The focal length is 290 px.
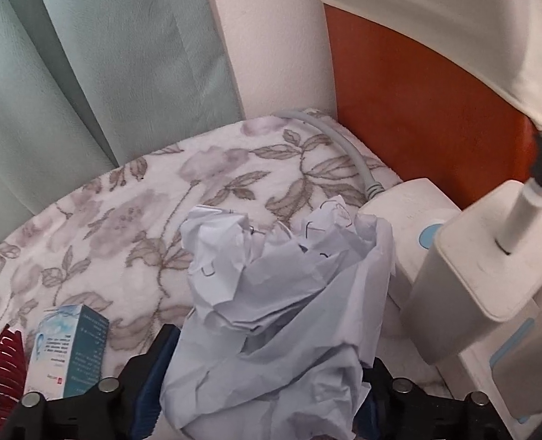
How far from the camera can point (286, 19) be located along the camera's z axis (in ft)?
0.68

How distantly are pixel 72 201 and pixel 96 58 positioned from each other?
145mm

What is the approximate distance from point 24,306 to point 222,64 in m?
0.28

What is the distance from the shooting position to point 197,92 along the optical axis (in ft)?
0.77

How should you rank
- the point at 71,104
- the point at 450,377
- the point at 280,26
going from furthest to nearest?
the point at 280,26 → the point at 71,104 → the point at 450,377

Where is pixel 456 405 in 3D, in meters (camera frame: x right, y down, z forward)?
(0.059, 0.054, 0.060)

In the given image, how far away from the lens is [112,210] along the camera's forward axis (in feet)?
0.72

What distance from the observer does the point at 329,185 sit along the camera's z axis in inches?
7.24

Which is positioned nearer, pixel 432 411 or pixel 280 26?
pixel 432 411

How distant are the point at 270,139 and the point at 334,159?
0.204ft

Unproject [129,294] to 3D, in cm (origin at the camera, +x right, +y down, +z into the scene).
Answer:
(-8.7, 4.5, 15.6)

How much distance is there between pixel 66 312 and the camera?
124 mm

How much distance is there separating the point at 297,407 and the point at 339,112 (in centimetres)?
24.1

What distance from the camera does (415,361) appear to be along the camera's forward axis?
10.2cm

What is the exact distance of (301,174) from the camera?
197 mm

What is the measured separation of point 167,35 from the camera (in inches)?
7.18

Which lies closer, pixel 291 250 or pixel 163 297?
pixel 291 250
